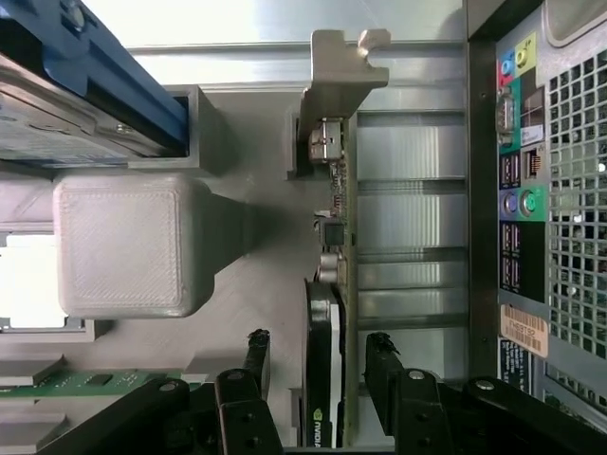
[request] Report the depth value at the spot at <305, 192>. (in cm)
[reply] Its depth is about 21.1 cm.
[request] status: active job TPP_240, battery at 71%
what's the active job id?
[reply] the active job is TPP_240.
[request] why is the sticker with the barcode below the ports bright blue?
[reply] it isn't blue, it's a tan or peach color
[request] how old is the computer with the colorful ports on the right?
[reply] can't tell its age from a photo
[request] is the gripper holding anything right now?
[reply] looks like a graphics card between its fingers
